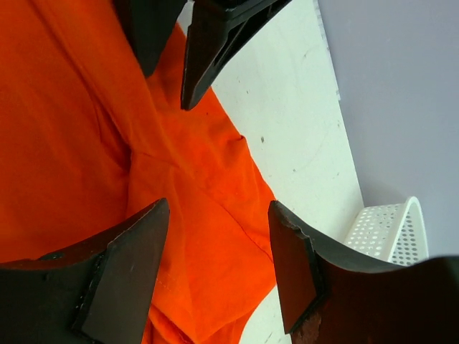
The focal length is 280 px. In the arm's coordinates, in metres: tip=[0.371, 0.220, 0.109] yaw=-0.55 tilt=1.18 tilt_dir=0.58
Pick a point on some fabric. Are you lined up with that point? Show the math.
Fabric: pixel (99, 142)
Spot straight below the gripper: (138, 206)
Error right in the image ≈ -0.035 m
Error up in the image ≈ 0.041 m
Image right, in the arm's axes = (cos(yaw), sin(yaw)) = (cos(-0.55), sin(-0.55)) = (0.853, -0.523)
Image up, in the arm's axes = (-sin(yaw), cos(yaw)) = (0.523, 0.853)
Move = error right * image right + error up * image up = -0.035 * (0.853, -0.523) + 0.041 * (0.523, 0.853) = (-0.008, 0.053) m
Target = tip + move = (0.371, 0.220) + (-0.008, 0.053) = (0.363, 0.273) m
Distance to move = sqrt((-0.008)^2 + 0.053^2) = 0.054 m
Lined up (within 0.02 m)? 0.054 >= 0.02, so no
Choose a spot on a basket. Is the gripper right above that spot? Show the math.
Basket: pixel (388, 233)
Spot straight below the gripper: (138, 206)
Error right in the image ≈ 0.360 m
Error up in the image ≈ -0.040 m
Image right, in the arm's axes = (cos(yaw), sin(yaw)) = (cos(-0.55), sin(-0.55)) = (0.853, -0.523)
Image up, in the arm's axes = (-sin(yaw), cos(yaw)) = (0.523, 0.853)
Move = error right * image right + error up * image up = 0.360 * (0.853, -0.523) + (-0.040) * (0.523, 0.853) = (0.286, -0.222) m
Target = tip + move = (0.371, 0.220) + (0.286, -0.222) = (0.657, -0.002) m
Distance to move = sqrt(0.286^2 + (-0.222)^2) = 0.362 m
Lined up (within 0.02 m)? 0.362 >= 0.02, so no
